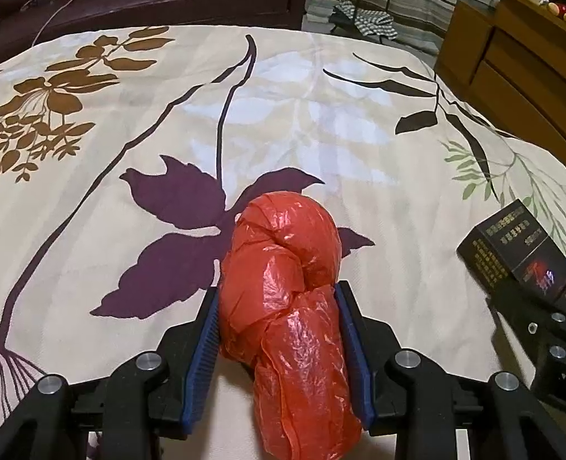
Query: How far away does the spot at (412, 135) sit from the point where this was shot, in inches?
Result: 9.3in from the camera.
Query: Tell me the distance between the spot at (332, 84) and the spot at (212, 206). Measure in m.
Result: roughly 0.190m
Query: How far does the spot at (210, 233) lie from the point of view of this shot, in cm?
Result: Looks like 16.0cm.
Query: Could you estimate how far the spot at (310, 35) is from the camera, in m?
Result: Roughly 0.374m from the viewpoint.
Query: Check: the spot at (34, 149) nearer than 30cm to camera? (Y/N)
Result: Y.
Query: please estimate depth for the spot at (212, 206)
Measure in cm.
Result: 17.0cm, roughly.
